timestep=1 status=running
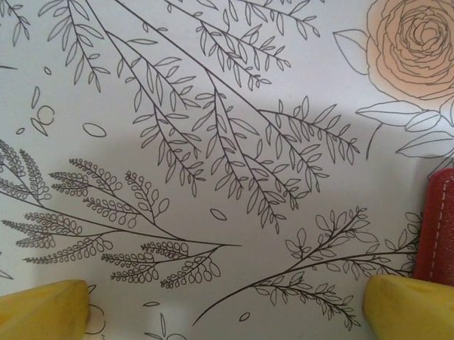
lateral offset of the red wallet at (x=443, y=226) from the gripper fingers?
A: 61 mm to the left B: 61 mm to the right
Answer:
B
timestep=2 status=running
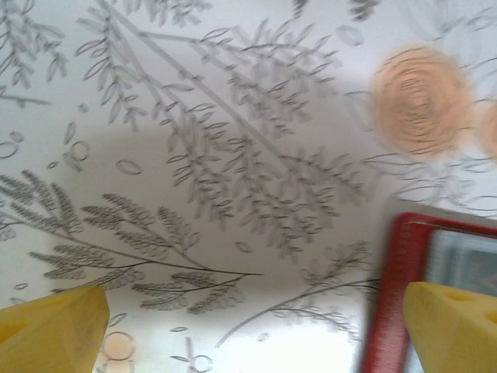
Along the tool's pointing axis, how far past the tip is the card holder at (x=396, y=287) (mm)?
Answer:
14 mm
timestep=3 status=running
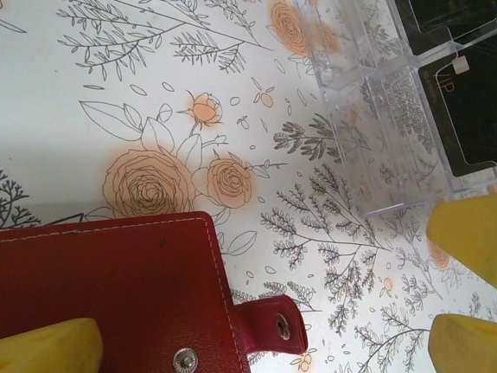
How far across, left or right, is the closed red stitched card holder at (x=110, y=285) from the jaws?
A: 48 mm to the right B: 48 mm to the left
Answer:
B
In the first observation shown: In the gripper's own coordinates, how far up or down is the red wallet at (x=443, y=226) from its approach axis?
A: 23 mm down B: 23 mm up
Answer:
B
